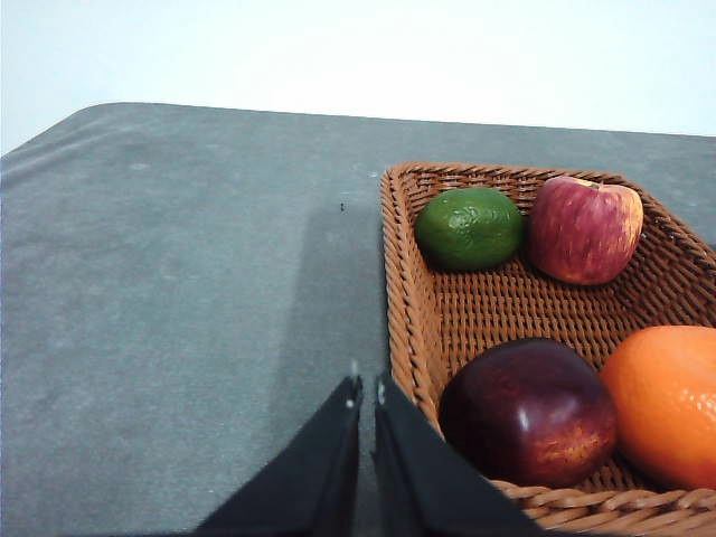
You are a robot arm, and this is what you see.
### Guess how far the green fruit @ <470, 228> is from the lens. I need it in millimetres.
Its depth is about 337 mm.

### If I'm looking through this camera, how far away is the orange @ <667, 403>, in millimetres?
Looks like 204 mm.

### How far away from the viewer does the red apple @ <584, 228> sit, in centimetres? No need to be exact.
Its depth is about 32 cm.

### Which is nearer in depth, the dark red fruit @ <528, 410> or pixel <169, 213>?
Closer: the dark red fruit @ <528, 410>

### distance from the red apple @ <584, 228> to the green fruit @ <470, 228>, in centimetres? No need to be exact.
Best guess: 7 cm.

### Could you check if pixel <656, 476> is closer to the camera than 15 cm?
No.

